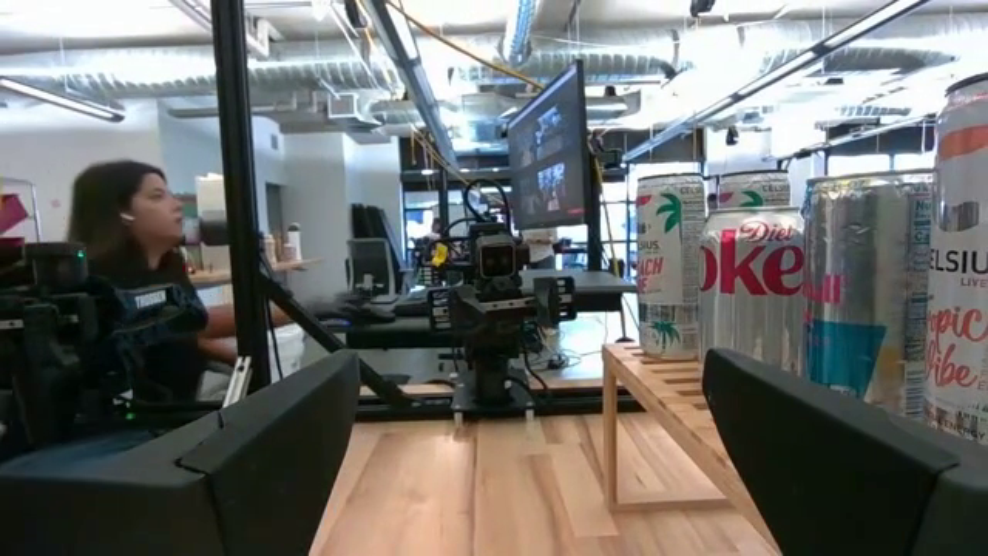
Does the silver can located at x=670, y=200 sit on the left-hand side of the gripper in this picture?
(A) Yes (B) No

(B)

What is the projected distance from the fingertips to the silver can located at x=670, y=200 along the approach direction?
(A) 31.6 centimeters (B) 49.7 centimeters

(A)

